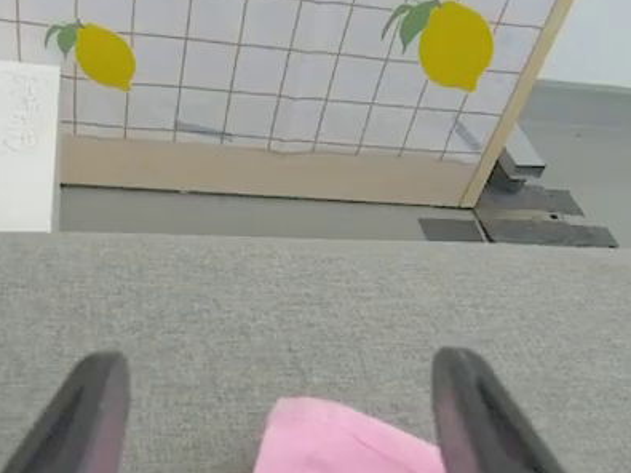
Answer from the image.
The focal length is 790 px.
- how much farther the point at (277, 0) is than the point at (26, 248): 435mm
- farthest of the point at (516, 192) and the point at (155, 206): The point at (516, 192)
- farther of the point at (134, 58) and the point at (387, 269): The point at (134, 58)
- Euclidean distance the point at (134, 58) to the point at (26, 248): 473mm
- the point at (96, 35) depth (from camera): 667mm
